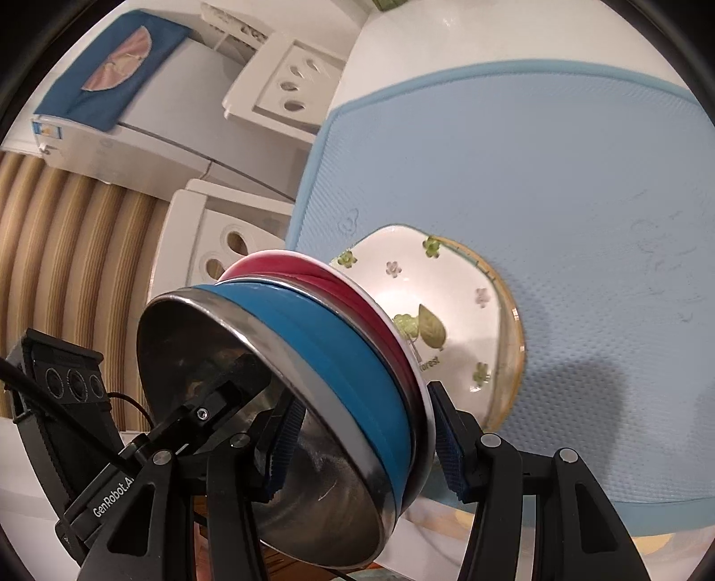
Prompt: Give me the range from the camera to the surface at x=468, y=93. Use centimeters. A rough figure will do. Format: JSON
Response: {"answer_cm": 23}

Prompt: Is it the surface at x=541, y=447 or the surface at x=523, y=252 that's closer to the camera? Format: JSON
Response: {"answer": "surface at x=541, y=447"}

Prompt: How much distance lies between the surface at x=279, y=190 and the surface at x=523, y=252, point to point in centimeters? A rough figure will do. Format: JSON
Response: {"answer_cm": 102}

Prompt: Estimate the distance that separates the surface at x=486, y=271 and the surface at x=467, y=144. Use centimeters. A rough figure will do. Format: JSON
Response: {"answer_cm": 16}

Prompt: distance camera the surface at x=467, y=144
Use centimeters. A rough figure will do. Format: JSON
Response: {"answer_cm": 23}

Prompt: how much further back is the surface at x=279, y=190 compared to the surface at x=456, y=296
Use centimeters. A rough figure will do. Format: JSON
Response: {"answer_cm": 81}

